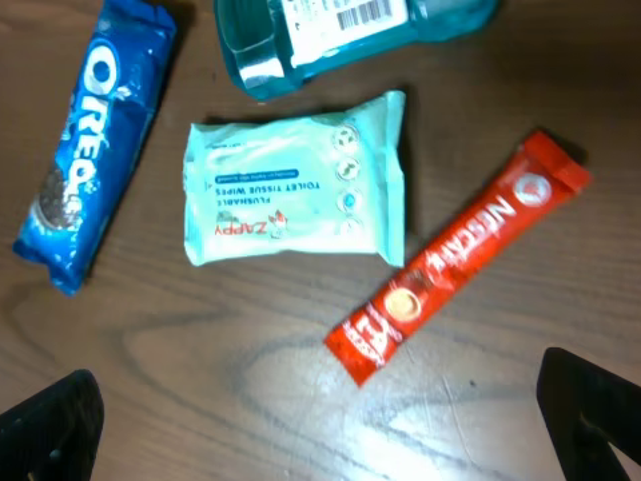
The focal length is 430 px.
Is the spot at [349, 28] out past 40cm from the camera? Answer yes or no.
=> no
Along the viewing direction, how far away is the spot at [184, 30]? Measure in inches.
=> 10.5in
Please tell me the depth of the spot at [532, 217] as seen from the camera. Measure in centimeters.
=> 20.3cm
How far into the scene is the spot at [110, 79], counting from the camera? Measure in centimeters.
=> 25.4cm
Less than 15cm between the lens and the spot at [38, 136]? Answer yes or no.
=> no
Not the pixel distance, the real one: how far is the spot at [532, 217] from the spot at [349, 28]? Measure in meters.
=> 0.122m
